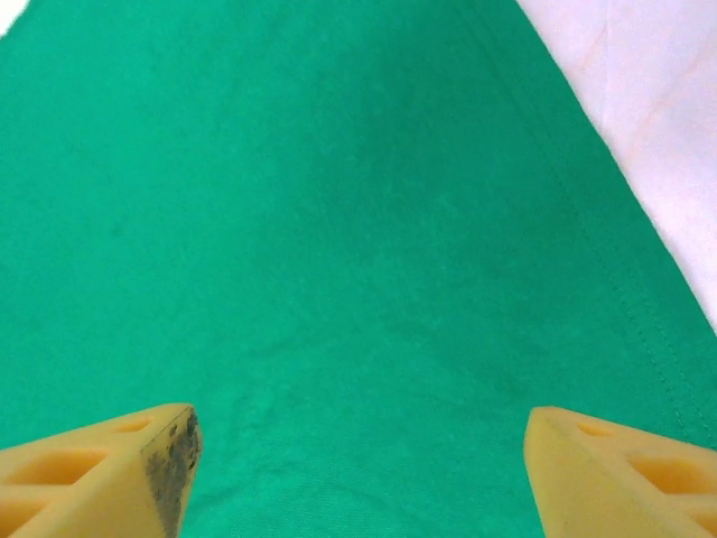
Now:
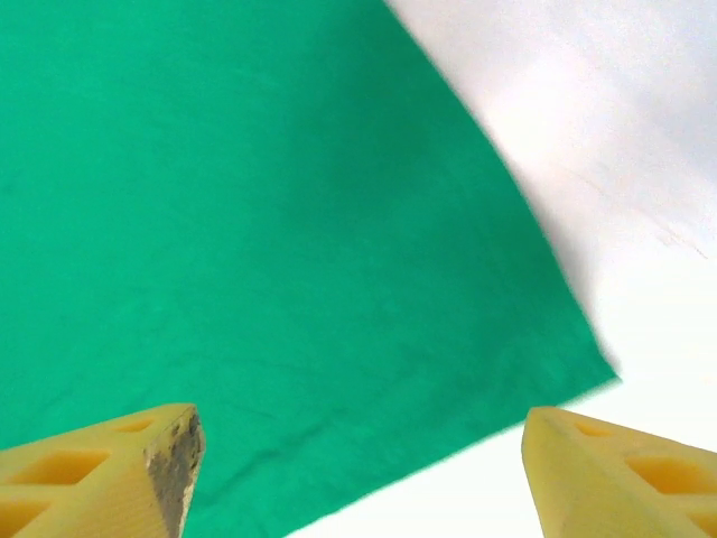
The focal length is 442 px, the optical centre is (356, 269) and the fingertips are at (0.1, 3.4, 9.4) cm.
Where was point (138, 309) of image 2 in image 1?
[239, 400]
